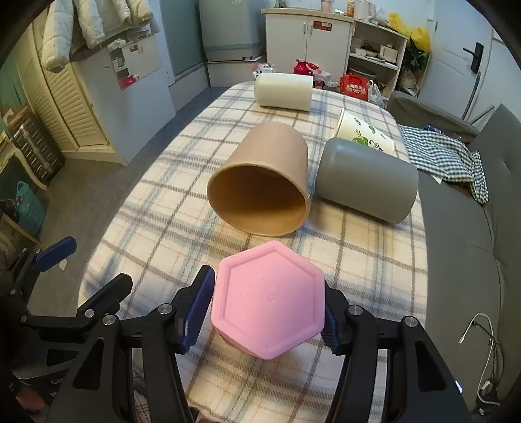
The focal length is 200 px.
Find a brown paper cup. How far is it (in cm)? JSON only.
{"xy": [260, 192], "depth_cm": 22.6}
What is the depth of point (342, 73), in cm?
128.3
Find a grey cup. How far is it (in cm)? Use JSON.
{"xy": [368, 182], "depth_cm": 16.7}
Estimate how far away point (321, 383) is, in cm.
12.1
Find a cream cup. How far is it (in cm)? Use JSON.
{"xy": [283, 91], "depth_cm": 29.5}
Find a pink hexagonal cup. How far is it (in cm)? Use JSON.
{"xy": [268, 299], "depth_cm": 8.0}
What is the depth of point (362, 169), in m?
0.165
